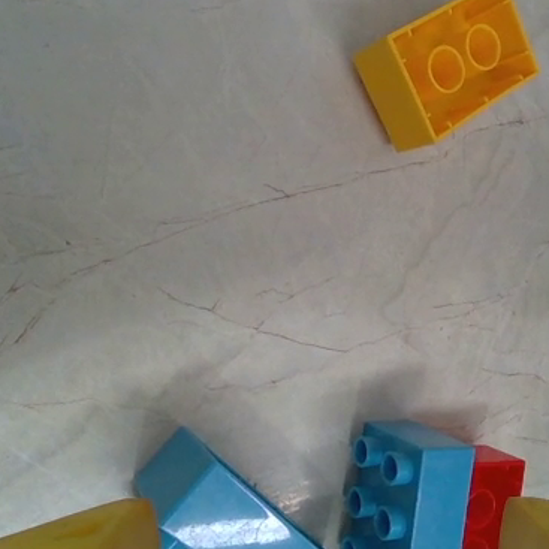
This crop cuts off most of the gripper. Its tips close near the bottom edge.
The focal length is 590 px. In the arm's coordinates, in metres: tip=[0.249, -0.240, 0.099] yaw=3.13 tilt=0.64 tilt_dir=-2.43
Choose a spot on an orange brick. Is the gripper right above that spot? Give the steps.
Orange brick: pixel (454, 60)
Spot straight below the gripper: (206, 441)
Gap right in the image ≈ 0.073 m
Gap up in the image ≈ 0.104 m
Image right, in the arm's axes = (cos(yaw), sin(yaw)) = (cos(3.13), sin(3.13)) = (-1.000, 0.012)
Image up, in the arm's axes = (-sin(yaw), cos(yaw)) = (-0.012, -1.000)
Move = gap right · image right + gap up · image up = 0.073 · (-1.000, 0.012) + 0.104 · (-0.012, -1.000) = (-0.074, -0.103) m
Goal = tip + move = (0.249, -0.240) + (-0.074, -0.103) = (0.175, -0.343) m
Distance to move = √((-0.074)² + (-0.103)²) = 0.127 m
Lined up (within 0.02 m)? 0.127 ≥ 0.02, so no
